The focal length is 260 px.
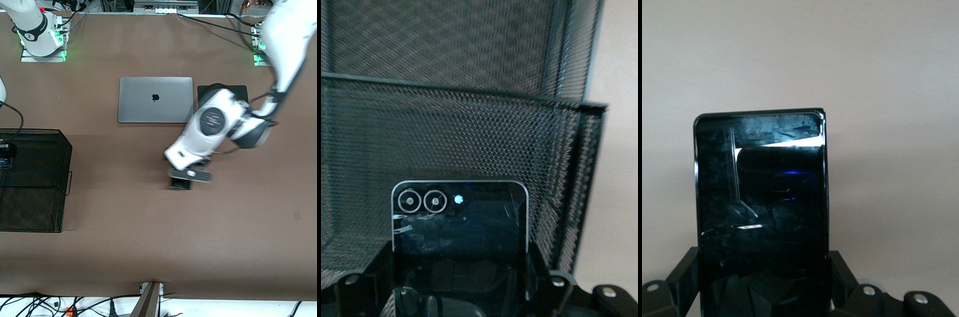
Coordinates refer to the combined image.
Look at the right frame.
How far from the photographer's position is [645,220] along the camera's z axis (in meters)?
0.22

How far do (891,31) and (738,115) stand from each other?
7.74 inches

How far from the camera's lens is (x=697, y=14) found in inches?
8.47

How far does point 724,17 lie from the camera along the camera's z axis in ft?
0.72

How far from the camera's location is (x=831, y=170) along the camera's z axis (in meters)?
0.25

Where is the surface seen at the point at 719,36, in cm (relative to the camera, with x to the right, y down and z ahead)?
(-7.2, -10.8, 22.0)

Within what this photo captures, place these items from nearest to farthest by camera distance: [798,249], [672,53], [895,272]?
1. [798,249]
2. [672,53]
3. [895,272]

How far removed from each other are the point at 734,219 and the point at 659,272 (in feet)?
0.51

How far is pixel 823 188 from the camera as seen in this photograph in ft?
0.45

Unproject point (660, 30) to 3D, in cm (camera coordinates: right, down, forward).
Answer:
(-12.0, -11.0, 21.0)

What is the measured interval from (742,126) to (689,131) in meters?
0.12

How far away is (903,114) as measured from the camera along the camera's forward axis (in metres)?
0.26

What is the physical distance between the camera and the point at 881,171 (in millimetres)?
262

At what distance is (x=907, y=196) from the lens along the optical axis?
271mm

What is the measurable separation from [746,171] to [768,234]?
0.04 m

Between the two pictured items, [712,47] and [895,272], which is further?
[895,272]

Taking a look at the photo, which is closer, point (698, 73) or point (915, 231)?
point (698, 73)
